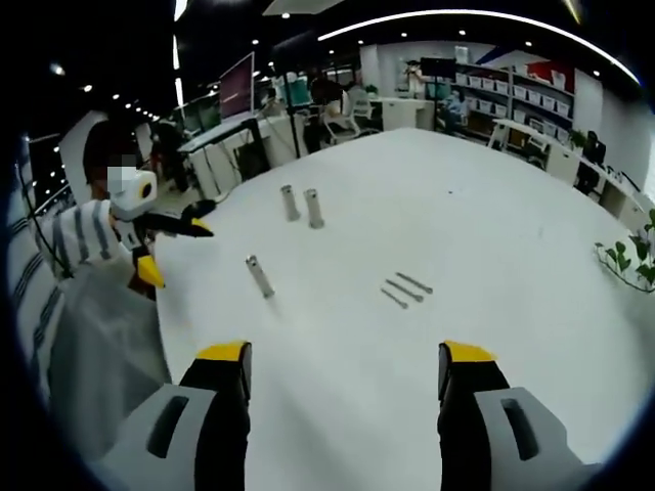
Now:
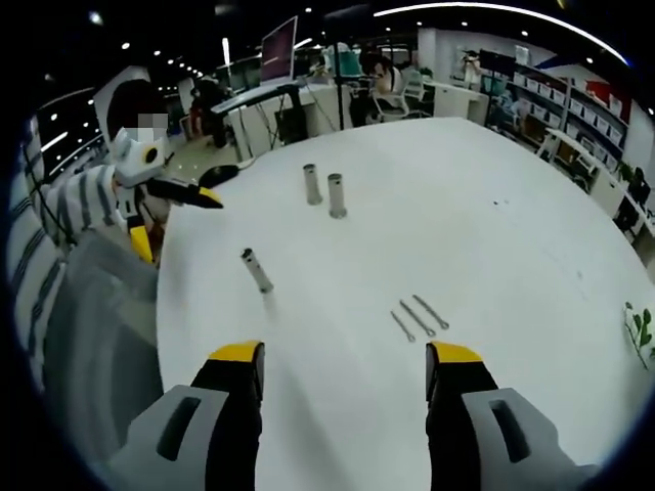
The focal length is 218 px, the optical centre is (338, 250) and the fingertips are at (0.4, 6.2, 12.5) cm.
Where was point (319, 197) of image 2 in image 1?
[298, 214]
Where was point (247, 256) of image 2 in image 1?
[251, 261]
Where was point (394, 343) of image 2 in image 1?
[388, 314]
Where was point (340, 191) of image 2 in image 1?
[316, 204]
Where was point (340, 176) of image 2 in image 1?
[315, 191]
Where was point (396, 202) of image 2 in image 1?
[365, 207]
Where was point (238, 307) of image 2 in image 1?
[245, 314]
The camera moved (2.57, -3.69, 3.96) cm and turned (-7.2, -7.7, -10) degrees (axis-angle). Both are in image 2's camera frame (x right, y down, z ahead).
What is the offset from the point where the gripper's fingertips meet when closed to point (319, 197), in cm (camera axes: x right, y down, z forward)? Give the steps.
In image 1: (298, 214)
Lens distortion: small
Corrected for the turn = (298, 214) rotated by (7.2, 7.7, 10) degrees = (336, 182)
Disparity in x = 336 - 319 = 17 px
Pixels from centre = 336 - 338 = -2 px
Depth = (focal length · move right - pixels from centre · move ahead) / disparity = (218 · 2.57 - (-2) · 3.96) / 17 = (560.26 - (-7.92)) / 17 = 568.18 / 17 = 33.4 cm
Right of the camera = (x - centre x) · depth / focal length = (319 - 338) · 33.4 / 218 = -2.9 cm
Down from the camera = (y - centre y) · depth / focal length = (197 - 250) · 33.4 / 218 = -8.1 cm
From the fingertips = (right, down, depth) - fingertips = (-2.9, -8.1, 33.4) - (0.4, 6.2, 12.5) = (-3.3, -14.3, 20.9) cm
If I closed now, would that point be between the fingertips? no
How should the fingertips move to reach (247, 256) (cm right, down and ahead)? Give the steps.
In image 1: (251, 261)
Lens distortion: small
Corrected for the turn = (251, 261) rotated by (7.2, 7.7, 10) degrees = (285, 222)
Disparity in x = 285 - 247 = 38 px
Pixels from centre = 285 - 338 = -53 px
Depth = (focal length · move right - pixels from centre · move ahead) / disparity = (218 · 2.57 - (-53) · 3.96) / 38 = (560.26 - (-209.88)) / 38 = 770.14 / 38 = 20.3 cm
Right of the camera ≈ -9.1 cm
Down from the camera ≈ 0.6 cm
From the fingertips = (right, down, depth) - fingertips = (-9.1, 0.6, 20.3) - (0.4, 6.2, 12.5) = (-9.5, -5.6, 7.8) cm
If I closed now, would that point be between the fingertips? no
